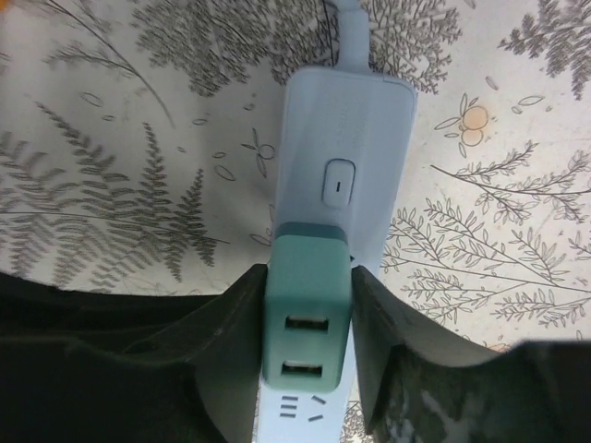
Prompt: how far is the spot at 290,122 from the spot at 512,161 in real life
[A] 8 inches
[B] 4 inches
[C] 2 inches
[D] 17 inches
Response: B

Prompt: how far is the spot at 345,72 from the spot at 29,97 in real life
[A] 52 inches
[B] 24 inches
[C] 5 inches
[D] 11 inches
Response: C

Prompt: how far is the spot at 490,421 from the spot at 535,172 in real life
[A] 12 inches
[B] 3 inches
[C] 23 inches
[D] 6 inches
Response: D

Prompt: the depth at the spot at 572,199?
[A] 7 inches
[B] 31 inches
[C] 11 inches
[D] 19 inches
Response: A

